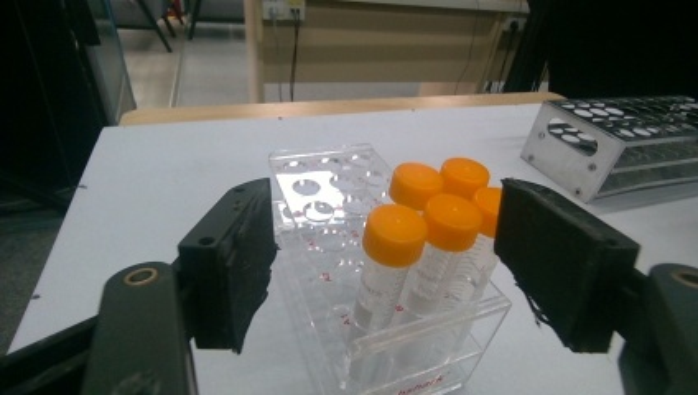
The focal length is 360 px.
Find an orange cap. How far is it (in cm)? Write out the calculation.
Location: (395, 226)
Endpoints: (388, 266), (400, 206)
Size in the image = √((400 - 388)² + (266 - 206)²) = 61 px
True size ≈ 2.1 cm
Depth = focal length · true size / size in the image = 360 · 2.1 / 61 = 12.4 cm
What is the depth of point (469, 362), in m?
0.208
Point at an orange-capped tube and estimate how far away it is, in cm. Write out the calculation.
Location: (415, 183)
Endpoints: (391, 176), (436, 193)
Size in the image = √((436 - 391)² + (193 - 176)²) = 48 px
True size ≈ 1.9 cm
Depth = focal length · true size / size in the image = 360 · 1.9 / 48 = 14.2 cm
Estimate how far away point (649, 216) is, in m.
0.361
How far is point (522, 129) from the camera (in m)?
0.515
